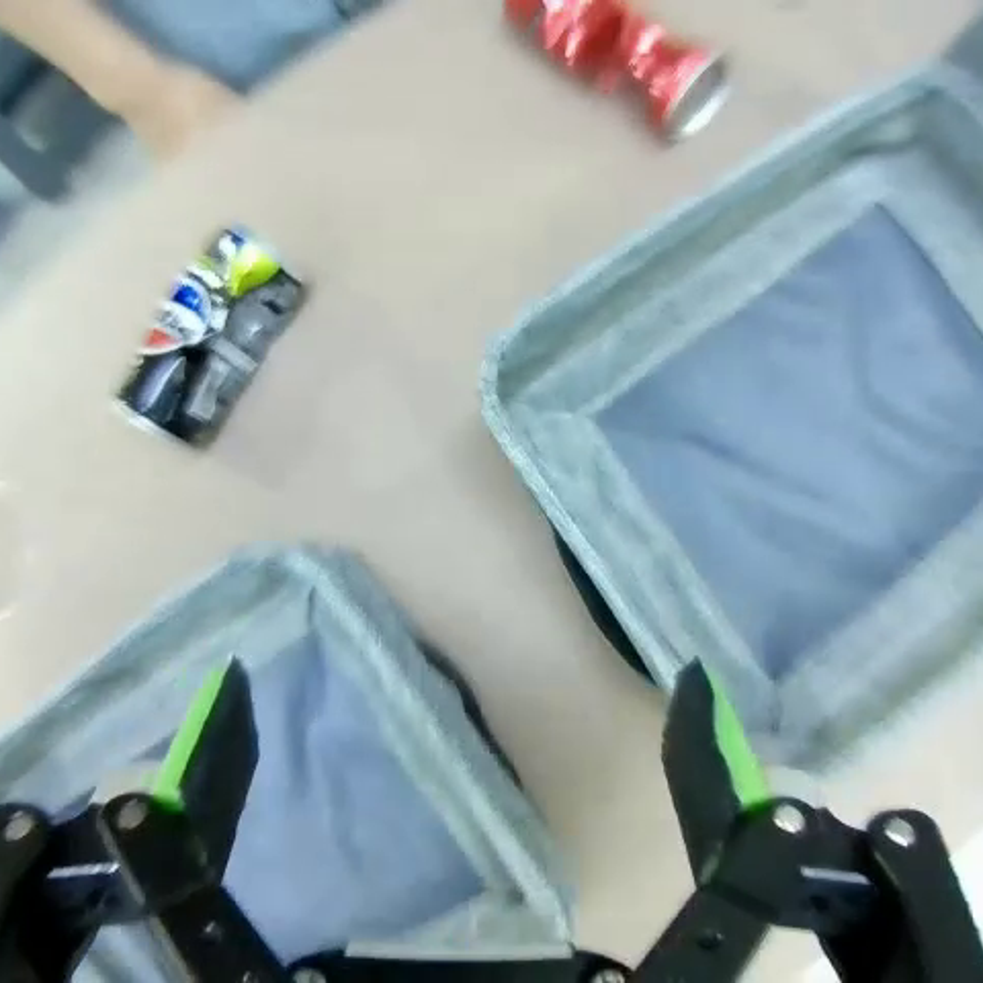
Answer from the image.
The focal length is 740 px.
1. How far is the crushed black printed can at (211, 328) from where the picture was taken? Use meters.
0.349
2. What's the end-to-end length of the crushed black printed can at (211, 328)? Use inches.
4.0
